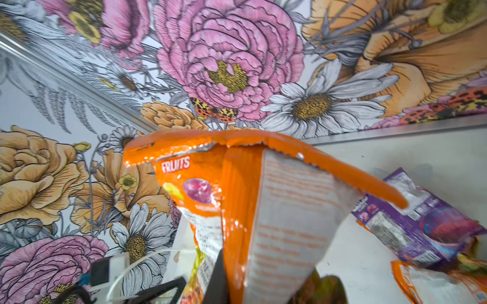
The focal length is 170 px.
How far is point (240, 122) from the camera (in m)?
0.59
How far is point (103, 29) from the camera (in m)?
0.39
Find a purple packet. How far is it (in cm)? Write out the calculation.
Pixel: (427, 231)
Opposite edges: (396, 254), (437, 197)
Span in the image = √((437 − 396)² + (254 − 197)²) = 70 px
True span ≈ 11.8 cm
Distance from the camera = focal length × true span ÷ span in the image = 170 × 11.8 ÷ 70 = 28.7 cm
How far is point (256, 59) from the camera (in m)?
0.36
